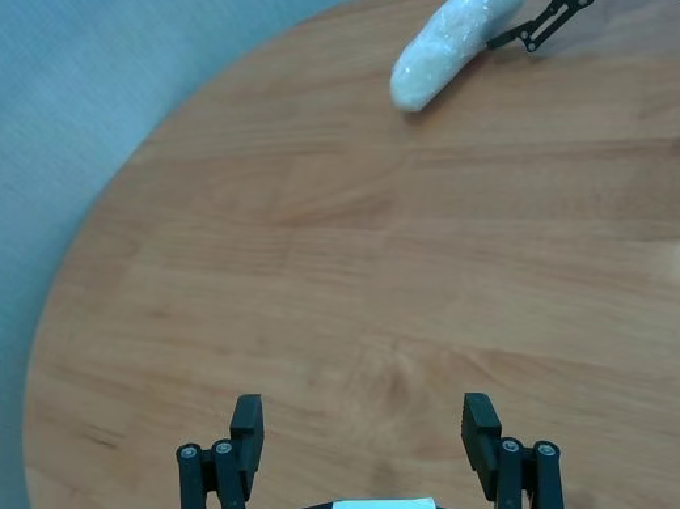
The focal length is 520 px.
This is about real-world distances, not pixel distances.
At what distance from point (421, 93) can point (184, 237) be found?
0.771 feet

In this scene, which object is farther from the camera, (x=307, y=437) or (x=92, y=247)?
(x=92, y=247)

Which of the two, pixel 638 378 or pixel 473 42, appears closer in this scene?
pixel 638 378

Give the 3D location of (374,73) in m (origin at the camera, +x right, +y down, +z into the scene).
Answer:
(0.031, -0.164, 0.469)

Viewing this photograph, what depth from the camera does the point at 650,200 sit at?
0.294m

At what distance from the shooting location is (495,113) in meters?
0.380

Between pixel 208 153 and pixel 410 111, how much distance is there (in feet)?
0.713

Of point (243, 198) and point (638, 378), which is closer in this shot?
point (638, 378)

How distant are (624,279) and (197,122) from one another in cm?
44.4

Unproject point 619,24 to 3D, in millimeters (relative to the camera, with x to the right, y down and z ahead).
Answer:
(203, -168, 377)

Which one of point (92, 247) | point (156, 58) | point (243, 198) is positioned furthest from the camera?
point (156, 58)

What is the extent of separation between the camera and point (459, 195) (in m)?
0.353

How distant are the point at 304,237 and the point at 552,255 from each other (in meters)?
0.176

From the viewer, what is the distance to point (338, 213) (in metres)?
0.391

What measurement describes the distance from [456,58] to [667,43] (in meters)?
0.138

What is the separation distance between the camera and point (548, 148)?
0.343 metres

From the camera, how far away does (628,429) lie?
0.237 m

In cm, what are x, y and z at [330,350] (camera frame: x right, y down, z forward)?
(-0.6, 6.1, 32.7)

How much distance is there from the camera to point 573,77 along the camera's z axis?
36.8 cm

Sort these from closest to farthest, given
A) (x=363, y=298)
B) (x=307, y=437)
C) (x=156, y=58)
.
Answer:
1. (x=307, y=437)
2. (x=363, y=298)
3. (x=156, y=58)

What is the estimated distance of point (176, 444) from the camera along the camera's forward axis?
0.335 m

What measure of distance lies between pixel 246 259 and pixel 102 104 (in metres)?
0.276

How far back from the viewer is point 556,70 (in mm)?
379
